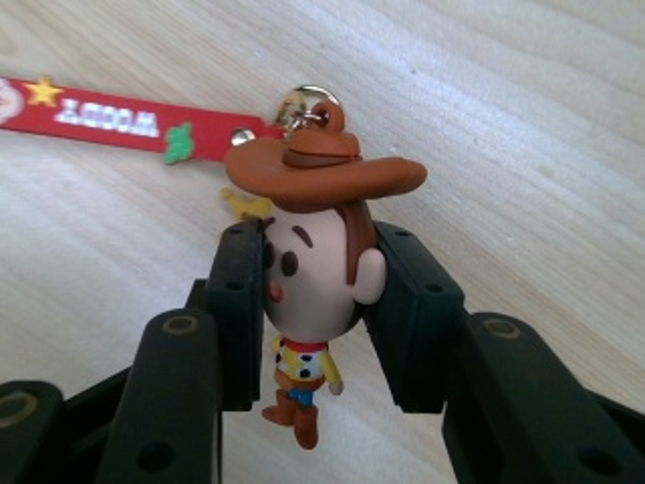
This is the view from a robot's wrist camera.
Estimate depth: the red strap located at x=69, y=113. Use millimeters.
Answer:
139 millimeters
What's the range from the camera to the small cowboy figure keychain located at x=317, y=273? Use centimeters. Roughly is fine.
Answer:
9 centimeters
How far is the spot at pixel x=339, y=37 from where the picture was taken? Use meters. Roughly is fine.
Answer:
0.15 meters
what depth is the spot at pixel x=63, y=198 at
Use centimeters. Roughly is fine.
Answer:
15 centimeters
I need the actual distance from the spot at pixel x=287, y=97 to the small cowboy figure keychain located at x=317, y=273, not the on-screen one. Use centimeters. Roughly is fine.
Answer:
8 centimeters
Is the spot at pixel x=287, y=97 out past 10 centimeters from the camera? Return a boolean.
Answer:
true
